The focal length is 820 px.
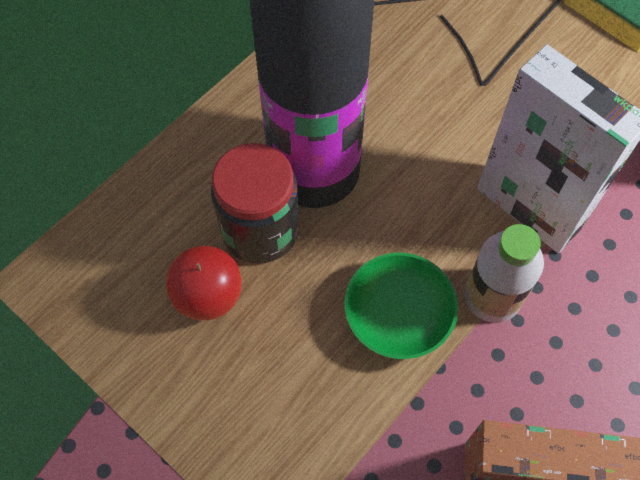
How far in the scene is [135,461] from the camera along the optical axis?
0.673 meters

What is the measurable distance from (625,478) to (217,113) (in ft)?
1.619

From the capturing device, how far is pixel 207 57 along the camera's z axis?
174.9 centimetres

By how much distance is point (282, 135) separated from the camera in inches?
26.49

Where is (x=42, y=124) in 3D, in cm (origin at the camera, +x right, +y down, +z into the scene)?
(-56.6, -23.6, 167.7)

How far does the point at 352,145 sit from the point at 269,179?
0.081 meters

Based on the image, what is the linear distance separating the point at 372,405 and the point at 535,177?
23.7 centimetres

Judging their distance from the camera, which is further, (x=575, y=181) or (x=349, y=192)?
(x=349, y=192)

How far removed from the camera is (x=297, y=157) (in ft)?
2.273

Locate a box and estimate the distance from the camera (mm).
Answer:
[558, 147], 643 mm

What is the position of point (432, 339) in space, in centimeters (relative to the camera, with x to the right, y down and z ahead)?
(9.6, 8.5, 70.4)

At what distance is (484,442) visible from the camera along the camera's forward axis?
1.954 ft

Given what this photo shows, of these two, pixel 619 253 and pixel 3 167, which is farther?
pixel 3 167

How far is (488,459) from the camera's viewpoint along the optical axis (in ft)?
1.938

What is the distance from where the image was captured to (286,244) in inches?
28.72

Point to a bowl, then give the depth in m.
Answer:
(401, 305), 0.726 m

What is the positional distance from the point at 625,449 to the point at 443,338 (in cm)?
16.7

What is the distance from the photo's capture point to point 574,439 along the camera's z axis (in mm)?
597

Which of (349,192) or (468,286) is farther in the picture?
(349,192)
